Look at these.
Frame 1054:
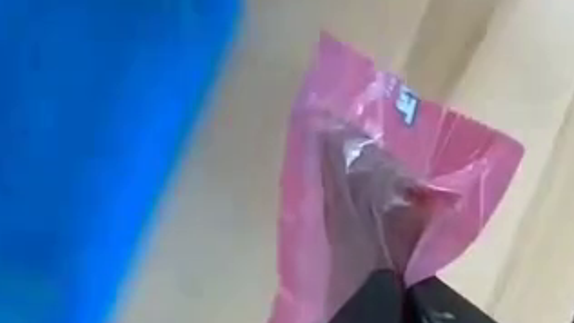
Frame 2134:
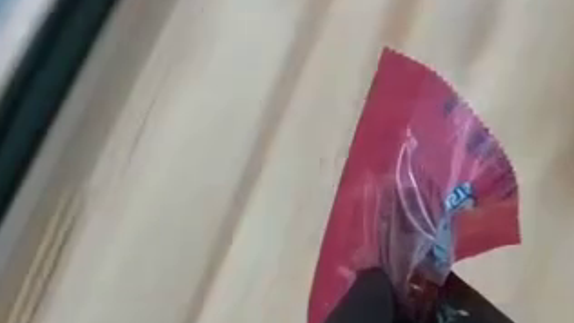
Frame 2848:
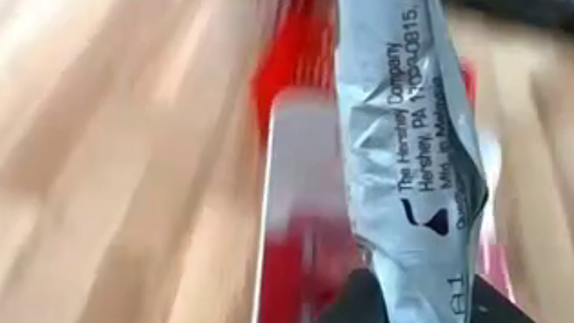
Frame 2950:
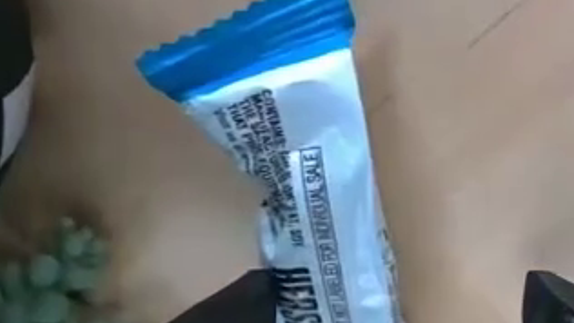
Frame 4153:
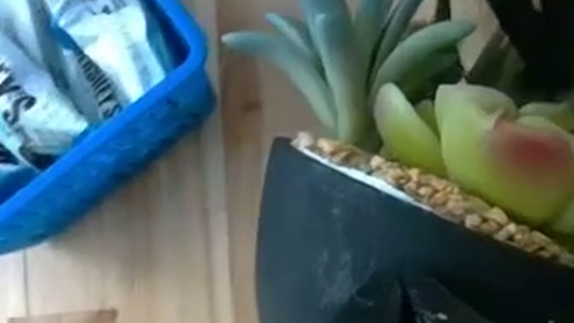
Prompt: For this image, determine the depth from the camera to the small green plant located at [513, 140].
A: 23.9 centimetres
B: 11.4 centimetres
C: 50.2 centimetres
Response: B

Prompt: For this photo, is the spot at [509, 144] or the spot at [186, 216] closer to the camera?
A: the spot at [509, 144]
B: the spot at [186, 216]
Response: A

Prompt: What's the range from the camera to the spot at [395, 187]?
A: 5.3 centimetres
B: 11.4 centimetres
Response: B

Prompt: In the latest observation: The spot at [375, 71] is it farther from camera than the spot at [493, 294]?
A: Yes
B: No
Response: A

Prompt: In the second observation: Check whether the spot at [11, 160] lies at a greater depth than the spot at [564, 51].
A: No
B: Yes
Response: A

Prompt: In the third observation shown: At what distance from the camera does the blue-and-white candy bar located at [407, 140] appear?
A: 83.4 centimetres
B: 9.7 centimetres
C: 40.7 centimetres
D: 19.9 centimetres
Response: B

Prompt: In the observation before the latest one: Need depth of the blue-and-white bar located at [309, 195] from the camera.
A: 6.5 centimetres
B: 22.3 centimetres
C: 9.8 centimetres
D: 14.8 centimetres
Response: C

